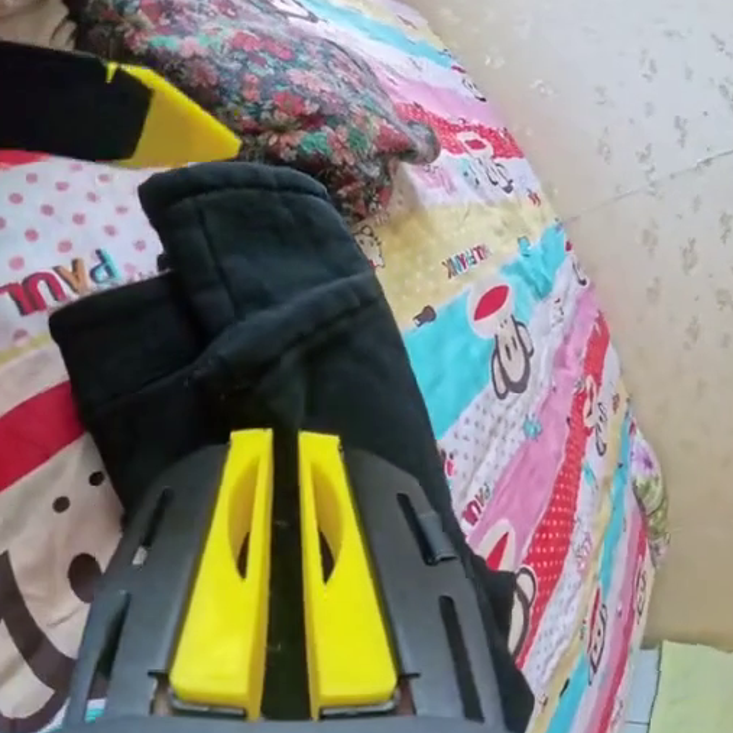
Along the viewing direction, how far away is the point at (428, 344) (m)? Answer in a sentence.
The distance from the camera to the point at (428, 344) is 0.444 m.

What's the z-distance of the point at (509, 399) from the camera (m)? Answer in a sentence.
The z-distance from the camera to the point at (509, 399) is 0.573 m.

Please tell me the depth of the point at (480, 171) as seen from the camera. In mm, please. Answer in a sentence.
Measured from the camera, the point at (480, 171) is 824 mm away.

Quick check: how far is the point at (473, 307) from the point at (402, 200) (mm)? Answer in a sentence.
The distance of the point at (473, 307) from the point at (402, 200) is about 165 mm.

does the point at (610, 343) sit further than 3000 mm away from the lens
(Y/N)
N

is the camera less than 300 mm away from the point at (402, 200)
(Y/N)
N

